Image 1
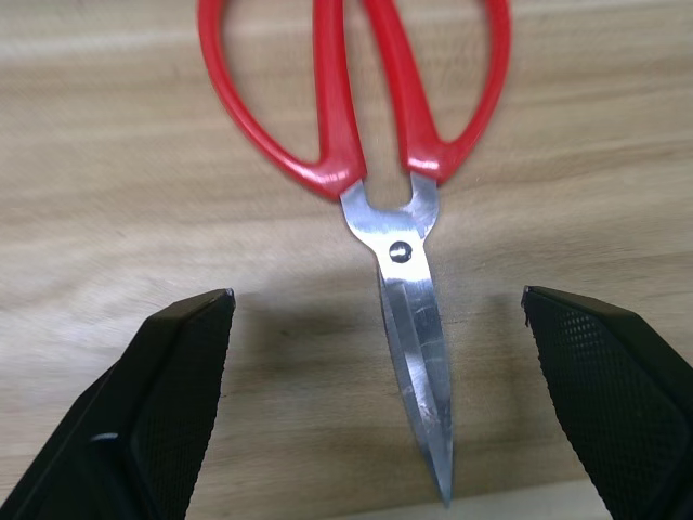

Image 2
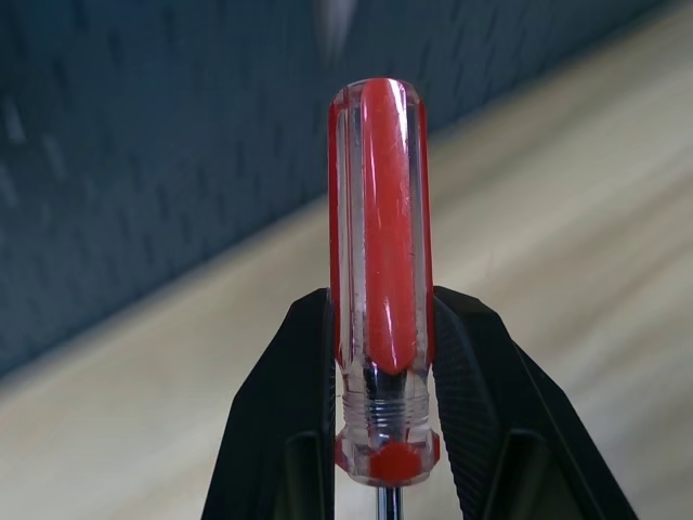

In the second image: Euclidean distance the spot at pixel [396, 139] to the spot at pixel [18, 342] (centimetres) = 33
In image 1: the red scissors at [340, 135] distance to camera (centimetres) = 12
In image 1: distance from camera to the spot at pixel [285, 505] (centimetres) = 11
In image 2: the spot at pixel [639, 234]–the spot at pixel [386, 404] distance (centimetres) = 22
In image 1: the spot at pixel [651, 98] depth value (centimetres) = 13
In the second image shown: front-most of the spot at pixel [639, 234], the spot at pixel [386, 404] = spot at pixel [386, 404]
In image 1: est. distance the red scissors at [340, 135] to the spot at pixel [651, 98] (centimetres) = 10
